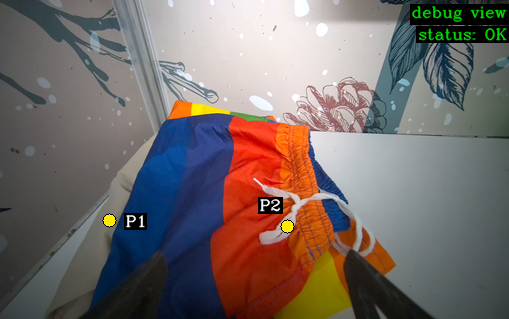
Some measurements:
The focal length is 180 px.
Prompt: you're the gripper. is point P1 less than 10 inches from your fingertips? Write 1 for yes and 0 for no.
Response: 1

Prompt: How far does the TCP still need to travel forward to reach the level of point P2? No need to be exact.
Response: About 2 inches

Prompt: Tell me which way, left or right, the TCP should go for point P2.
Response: Right

